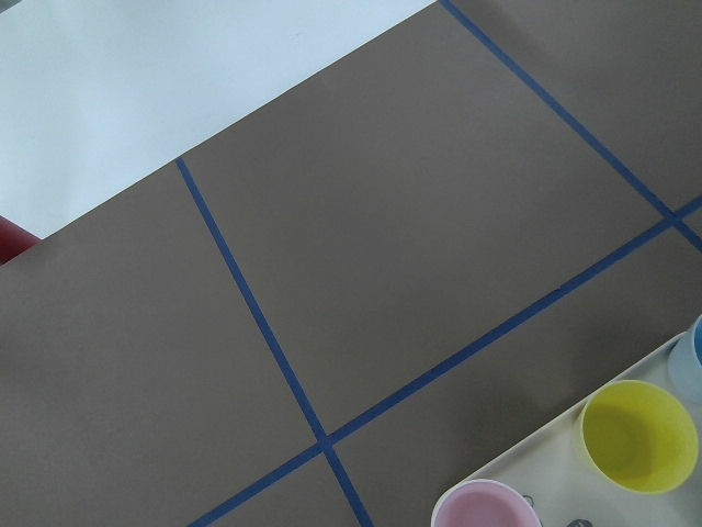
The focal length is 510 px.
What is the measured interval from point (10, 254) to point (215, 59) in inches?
17.18

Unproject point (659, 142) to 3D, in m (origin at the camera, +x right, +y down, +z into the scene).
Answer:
(0.321, -0.130, 0.530)

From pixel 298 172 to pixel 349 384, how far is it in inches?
10.11

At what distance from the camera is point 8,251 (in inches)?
25.96

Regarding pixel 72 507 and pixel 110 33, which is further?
pixel 110 33

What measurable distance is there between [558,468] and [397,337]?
0.592ft

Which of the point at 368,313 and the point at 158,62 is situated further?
the point at 158,62

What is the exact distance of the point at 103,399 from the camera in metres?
0.54

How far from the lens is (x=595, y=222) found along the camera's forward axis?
511 millimetres

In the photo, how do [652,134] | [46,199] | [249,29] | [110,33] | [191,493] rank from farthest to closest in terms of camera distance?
[110,33] > [249,29] > [46,199] > [652,134] > [191,493]

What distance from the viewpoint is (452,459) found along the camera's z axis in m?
0.45

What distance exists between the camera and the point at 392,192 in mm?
569

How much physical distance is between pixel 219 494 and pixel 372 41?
558 mm

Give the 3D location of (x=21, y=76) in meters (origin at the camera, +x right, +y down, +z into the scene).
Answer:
(-0.606, -0.349, 0.931)

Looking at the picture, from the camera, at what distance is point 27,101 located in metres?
0.90

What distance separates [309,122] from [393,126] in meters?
0.10

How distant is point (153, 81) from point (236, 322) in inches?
20.77

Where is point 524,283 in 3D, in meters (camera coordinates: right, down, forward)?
(0.170, 0.017, 0.501)

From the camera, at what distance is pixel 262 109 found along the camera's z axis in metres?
0.65

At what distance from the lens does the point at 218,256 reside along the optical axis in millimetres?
581

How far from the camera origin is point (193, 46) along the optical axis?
87.1 centimetres

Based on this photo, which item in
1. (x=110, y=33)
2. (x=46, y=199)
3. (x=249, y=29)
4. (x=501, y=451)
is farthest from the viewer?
(x=110, y=33)

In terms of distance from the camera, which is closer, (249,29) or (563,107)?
(563,107)
